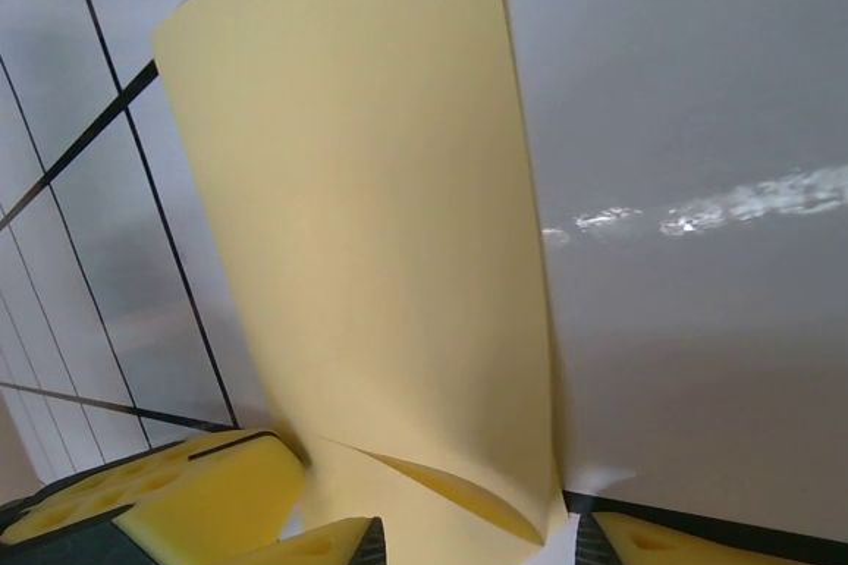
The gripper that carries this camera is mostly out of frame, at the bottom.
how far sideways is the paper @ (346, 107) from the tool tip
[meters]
left 0.023

